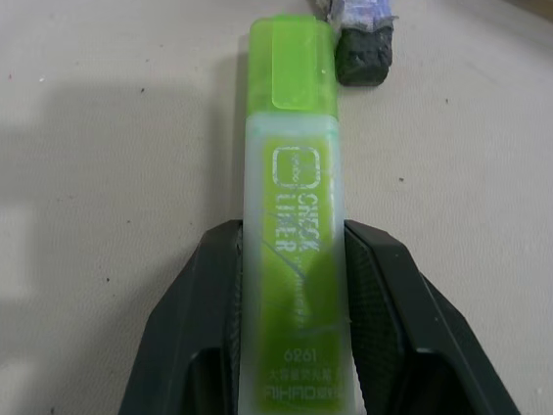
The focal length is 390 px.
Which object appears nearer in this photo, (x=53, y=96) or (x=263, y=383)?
(x=263, y=383)

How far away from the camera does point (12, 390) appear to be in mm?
87

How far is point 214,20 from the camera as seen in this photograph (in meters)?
0.127

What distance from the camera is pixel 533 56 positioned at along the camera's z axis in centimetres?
13.6

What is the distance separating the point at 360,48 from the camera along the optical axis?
111 millimetres

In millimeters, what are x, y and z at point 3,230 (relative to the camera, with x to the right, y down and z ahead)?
(-73, 6, 100)

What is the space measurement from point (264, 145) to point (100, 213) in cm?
4.8

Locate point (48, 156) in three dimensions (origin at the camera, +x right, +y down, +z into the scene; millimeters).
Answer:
(-66, -15, 109)

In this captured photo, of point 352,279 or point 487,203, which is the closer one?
point 352,279

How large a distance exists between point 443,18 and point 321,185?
0.296 ft

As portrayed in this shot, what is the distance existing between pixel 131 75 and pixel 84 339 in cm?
7.9

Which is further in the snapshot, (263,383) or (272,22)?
(272,22)

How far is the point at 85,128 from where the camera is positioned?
11.3cm

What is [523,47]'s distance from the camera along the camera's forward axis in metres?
0.137

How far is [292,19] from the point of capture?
119 millimetres

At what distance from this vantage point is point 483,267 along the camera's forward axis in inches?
4.16

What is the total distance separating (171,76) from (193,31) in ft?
0.061

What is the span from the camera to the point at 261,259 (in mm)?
87

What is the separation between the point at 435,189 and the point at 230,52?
76 mm

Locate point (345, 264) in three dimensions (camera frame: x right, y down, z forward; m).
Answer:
(0.016, 0.013, 0.089)

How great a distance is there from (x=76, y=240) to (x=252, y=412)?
63 millimetres
